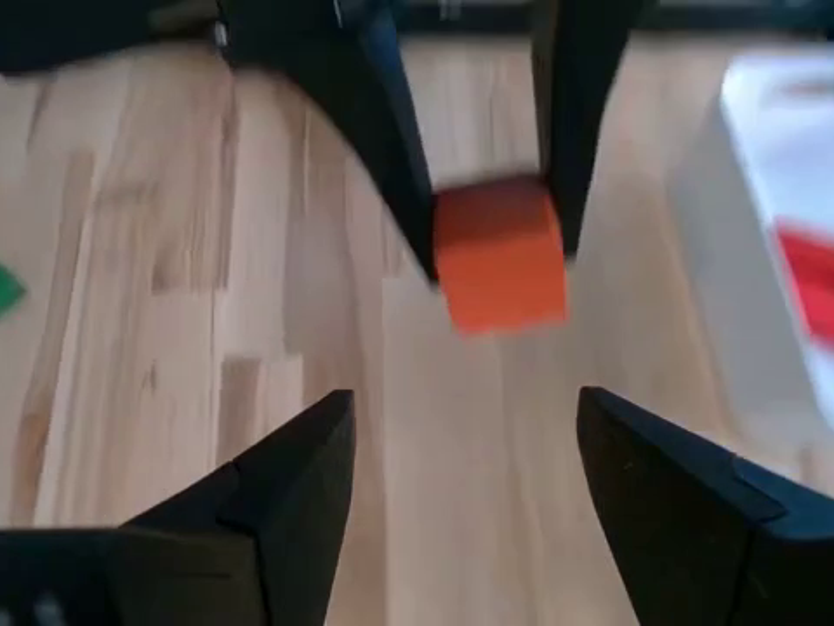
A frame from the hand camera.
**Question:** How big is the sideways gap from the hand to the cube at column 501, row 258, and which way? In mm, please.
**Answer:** Lining my fingers up with the cube at column 501, row 258 takes a sideways move of 10 millimeters to the right.

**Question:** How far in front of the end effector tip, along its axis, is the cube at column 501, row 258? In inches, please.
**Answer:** In the gripper's forward direction, the gap from the tips to the cube at column 501, row 258 measures 1.9 inches.

